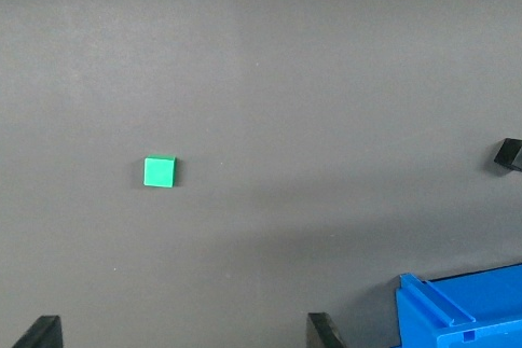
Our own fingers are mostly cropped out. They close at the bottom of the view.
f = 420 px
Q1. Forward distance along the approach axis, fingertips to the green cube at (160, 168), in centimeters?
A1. 37.2 cm.

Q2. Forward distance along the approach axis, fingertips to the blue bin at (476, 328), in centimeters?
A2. 27.7 cm.

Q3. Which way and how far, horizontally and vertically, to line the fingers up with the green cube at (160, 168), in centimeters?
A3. Left 5.7 cm / up 5.0 cm.

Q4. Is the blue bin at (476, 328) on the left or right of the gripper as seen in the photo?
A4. Right.

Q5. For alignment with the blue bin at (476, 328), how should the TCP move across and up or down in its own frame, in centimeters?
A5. Right 29.6 cm / down 11.9 cm.

